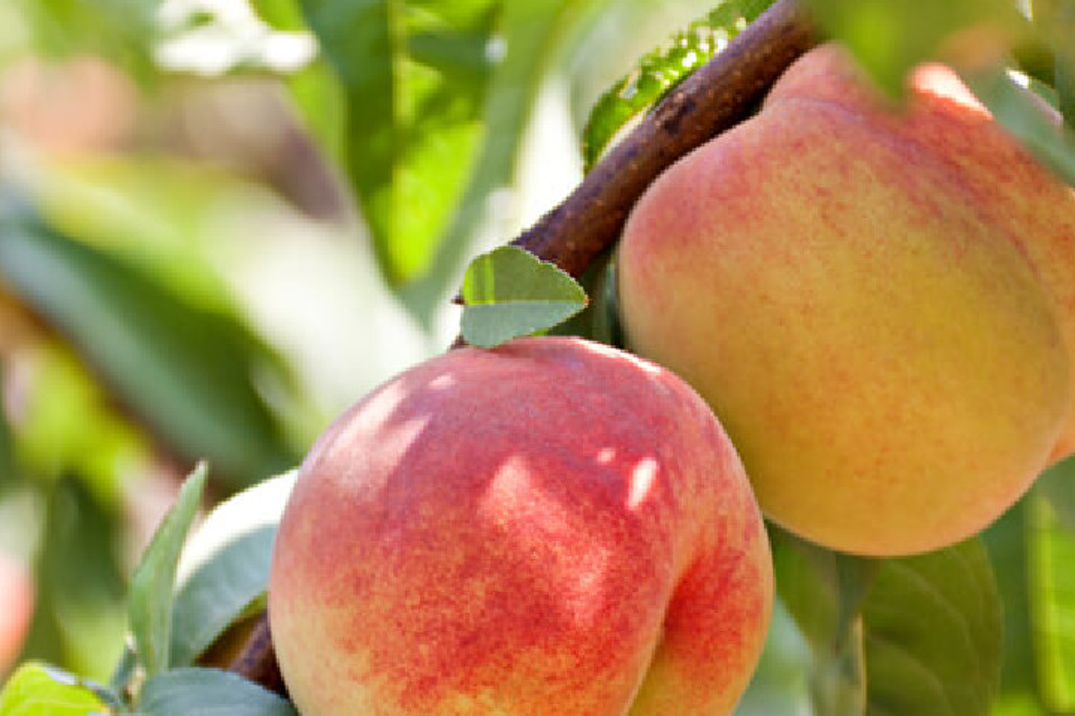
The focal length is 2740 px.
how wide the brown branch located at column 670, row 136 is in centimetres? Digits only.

0.8

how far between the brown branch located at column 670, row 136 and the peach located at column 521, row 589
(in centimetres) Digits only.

8.1

